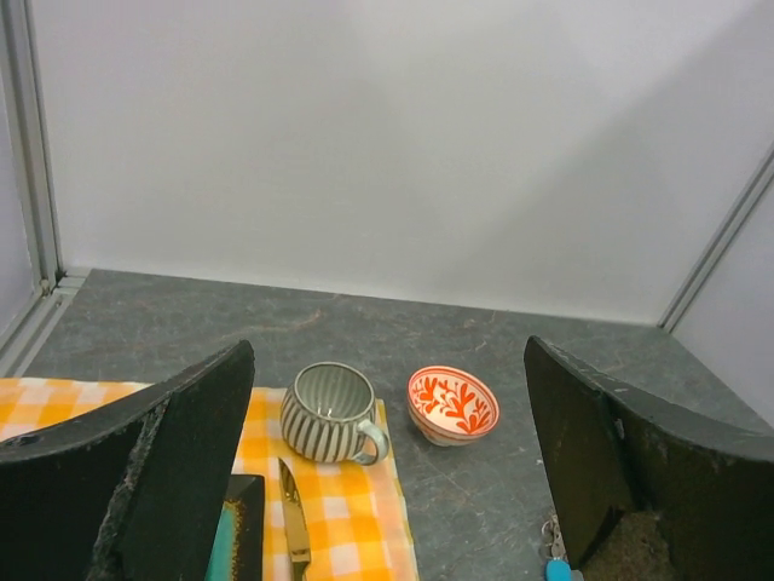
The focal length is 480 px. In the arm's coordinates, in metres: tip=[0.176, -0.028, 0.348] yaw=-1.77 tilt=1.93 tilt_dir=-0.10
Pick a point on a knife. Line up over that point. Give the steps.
Knife: pixel (296, 533)
Going straight down, the gripper lands: below the image
Offset right in the image: about -0.009 m
Offset up in the image: about 0.153 m
Image right, in the arm's axes = (cos(yaw), sin(yaw)) = (cos(-1.77), sin(-1.77)) = (-0.198, -0.980)
Image up, in the arm's axes = (-sin(yaw), cos(yaw)) = (0.980, -0.198)
Move = offset right * image right + offset up * image up = -0.009 * (-0.198, -0.980) + 0.153 * (0.980, -0.198) = (0.152, -0.021) m
Target = tip + move = (0.176, -0.028) + (0.152, -0.021) = (0.328, -0.049) m
Distance to move = sqrt(0.152^2 + (-0.021)^2) = 0.153 m
Lined up already (within 0.02 m)? 0.153 >= 0.02, so no
